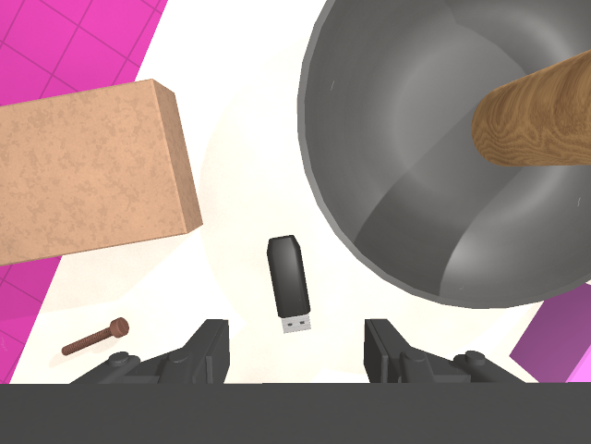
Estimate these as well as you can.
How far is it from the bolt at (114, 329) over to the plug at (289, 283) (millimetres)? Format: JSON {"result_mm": 90}
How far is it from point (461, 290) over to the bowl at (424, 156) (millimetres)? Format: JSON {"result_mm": 63}
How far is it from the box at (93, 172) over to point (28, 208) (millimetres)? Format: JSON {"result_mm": 32}
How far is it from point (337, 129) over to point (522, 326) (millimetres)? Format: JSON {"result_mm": 142}
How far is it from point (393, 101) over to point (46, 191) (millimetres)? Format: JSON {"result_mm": 156}
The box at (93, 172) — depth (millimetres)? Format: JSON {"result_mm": 140}
